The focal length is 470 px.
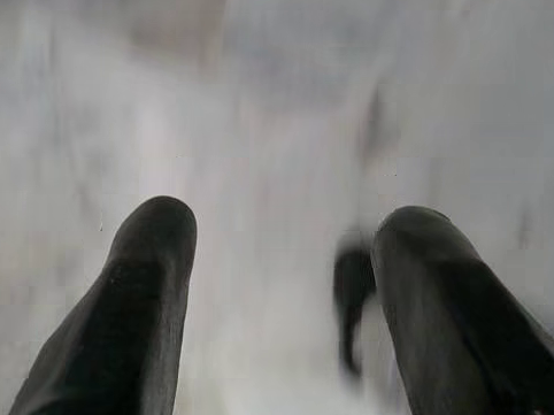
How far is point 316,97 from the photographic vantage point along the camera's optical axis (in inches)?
26.31

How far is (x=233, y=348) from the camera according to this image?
2.108 ft

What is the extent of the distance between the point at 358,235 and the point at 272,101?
0.730 feet

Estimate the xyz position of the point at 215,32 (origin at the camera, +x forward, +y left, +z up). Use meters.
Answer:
(0.687, 0.091, 0.257)

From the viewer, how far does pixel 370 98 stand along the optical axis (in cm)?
66.5

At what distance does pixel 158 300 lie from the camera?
0.217 ft

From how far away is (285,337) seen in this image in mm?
641

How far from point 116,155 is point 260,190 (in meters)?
0.22

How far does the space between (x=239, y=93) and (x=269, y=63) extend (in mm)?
61

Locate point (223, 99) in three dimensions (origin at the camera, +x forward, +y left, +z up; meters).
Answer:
(0.675, 0.078, 0.155)

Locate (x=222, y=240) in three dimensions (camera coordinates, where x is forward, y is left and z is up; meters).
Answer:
(0.656, 0.077, -0.047)

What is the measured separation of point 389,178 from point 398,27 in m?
0.22

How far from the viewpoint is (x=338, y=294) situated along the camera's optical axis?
2.107 ft

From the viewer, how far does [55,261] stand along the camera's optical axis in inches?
26.15

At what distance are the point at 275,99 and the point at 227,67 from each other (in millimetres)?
86

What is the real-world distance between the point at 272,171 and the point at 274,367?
269mm

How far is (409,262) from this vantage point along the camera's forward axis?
0.286 feet

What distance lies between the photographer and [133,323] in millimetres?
62
